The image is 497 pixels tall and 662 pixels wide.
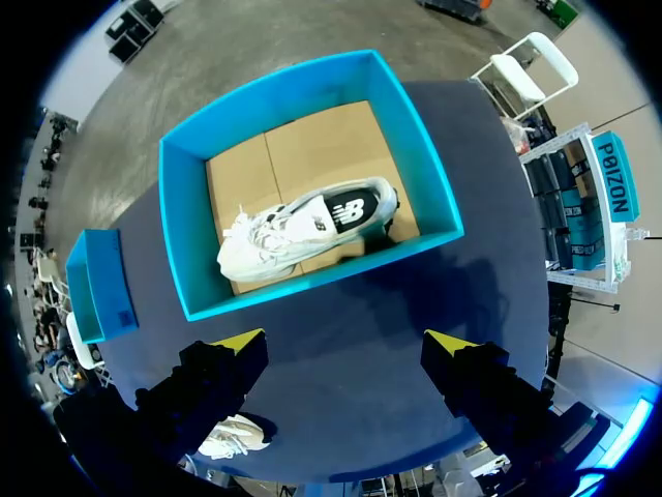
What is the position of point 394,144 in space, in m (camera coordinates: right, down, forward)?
(0.081, -0.181, 0.320)

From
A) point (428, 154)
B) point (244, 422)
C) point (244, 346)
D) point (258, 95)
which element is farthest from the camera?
point (244, 422)

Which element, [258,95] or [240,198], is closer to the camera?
[258,95]

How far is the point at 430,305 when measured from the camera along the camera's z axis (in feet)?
1.193

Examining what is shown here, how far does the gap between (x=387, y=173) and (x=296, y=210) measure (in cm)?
18.0

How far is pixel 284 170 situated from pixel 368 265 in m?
0.248

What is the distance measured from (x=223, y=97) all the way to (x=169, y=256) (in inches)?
9.58

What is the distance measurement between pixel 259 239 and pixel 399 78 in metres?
0.447

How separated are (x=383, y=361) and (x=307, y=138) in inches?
17.18

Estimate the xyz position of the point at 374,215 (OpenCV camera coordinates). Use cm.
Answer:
(3.5, -4.6, 25.7)

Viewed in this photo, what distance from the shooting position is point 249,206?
0.362 meters

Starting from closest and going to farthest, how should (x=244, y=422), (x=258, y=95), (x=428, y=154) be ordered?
(x=428, y=154) < (x=258, y=95) < (x=244, y=422)

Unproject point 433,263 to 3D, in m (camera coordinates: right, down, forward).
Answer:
(0.155, 0.016, 0.361)

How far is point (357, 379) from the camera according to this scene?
1.217ft

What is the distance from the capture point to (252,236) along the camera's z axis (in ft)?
0.883

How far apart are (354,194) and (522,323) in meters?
0.470

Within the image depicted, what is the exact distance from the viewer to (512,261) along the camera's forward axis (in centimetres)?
35.7

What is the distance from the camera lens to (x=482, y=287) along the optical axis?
36.1cm

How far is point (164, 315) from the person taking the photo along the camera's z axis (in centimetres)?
37.9

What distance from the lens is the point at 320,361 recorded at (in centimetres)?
37.1

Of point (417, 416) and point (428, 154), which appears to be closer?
point (428, 154)

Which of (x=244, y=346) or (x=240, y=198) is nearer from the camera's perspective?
(x=244, y=346)

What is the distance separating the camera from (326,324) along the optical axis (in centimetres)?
36.8
